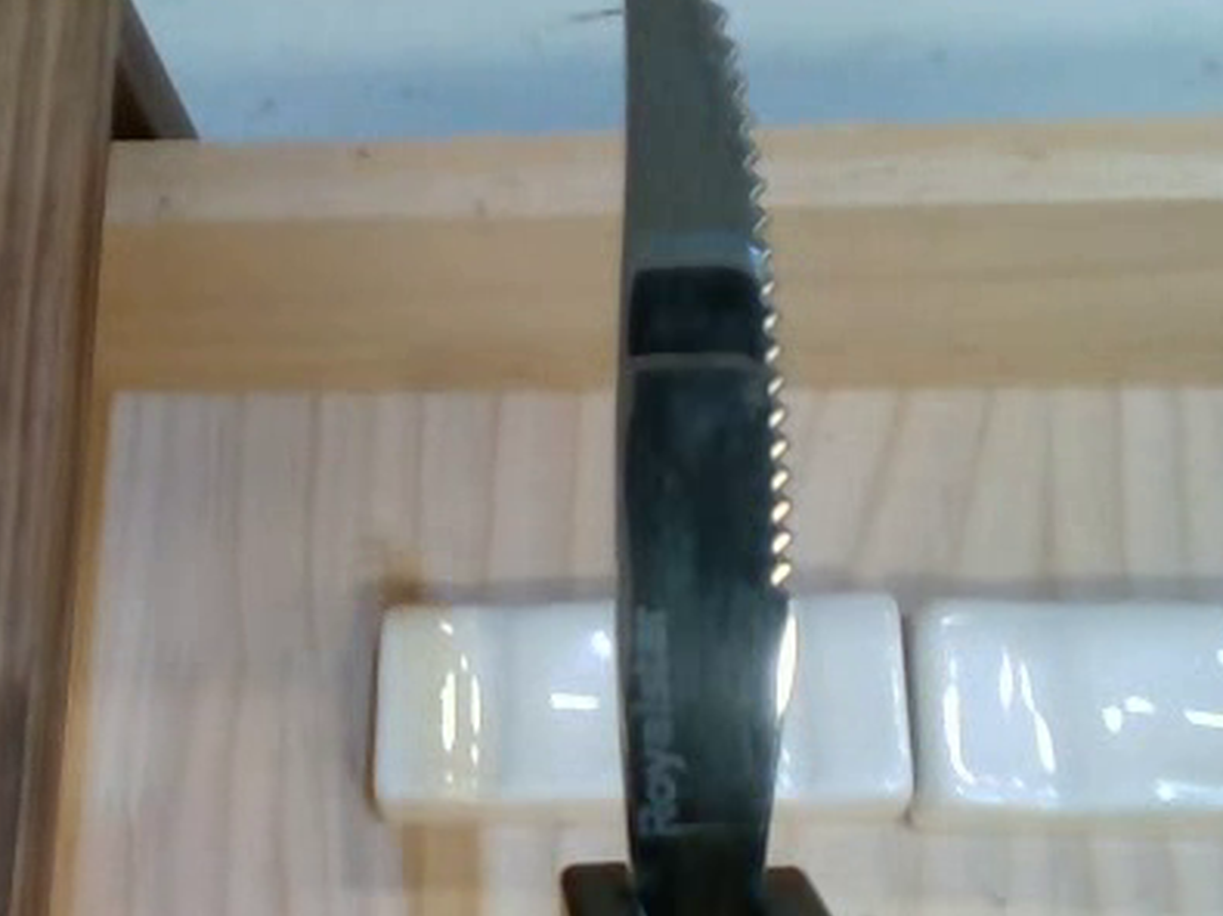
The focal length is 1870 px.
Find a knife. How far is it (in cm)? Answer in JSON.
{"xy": [701, 527], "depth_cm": 16.2}
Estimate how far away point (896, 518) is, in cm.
39.2
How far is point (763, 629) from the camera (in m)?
0.163
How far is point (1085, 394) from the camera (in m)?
0.392
